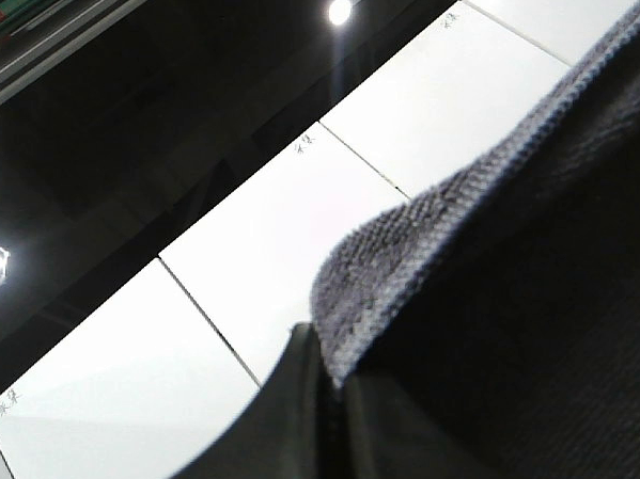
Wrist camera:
Of point 242,222 and point 153,66, the shallower in depth is point 242,222.
Of point 233,412 and point 172,102, the shallower in depth is point 233,412.
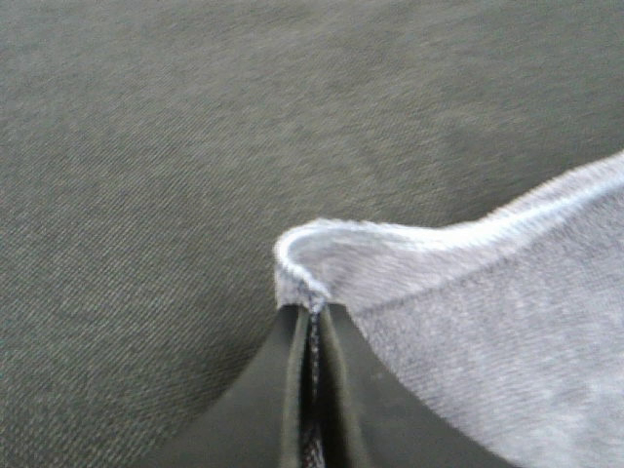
Of point 248,111 and point 489,18, the shallower in depth is point 248,111.
Of point 177,406 and point 370,212, the shallower in depth is point 177,406.
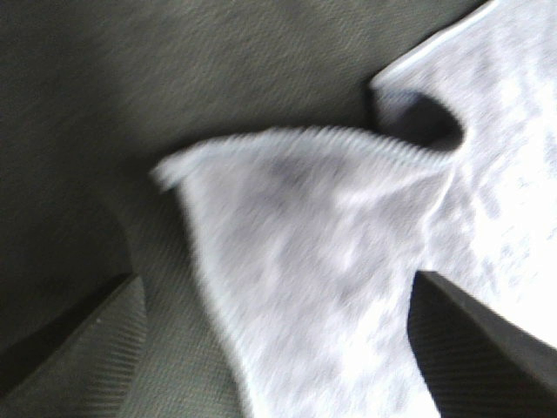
Of point 345,266 and point 36,333, the shallower in depth is point 36,333.
Of point 258,212 and point 97,143, the shallower in depth is point 97,143.
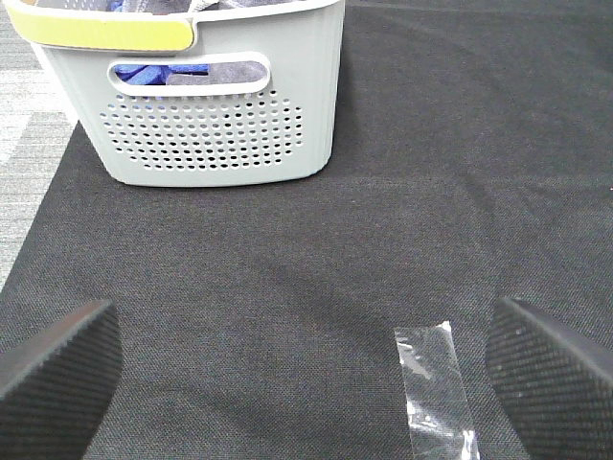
Of point 166,57 and point 205,288, the shallower in depth is point 166,57.
Of point 229,409 and point 120,189, the shallower in depth is point 229,409.
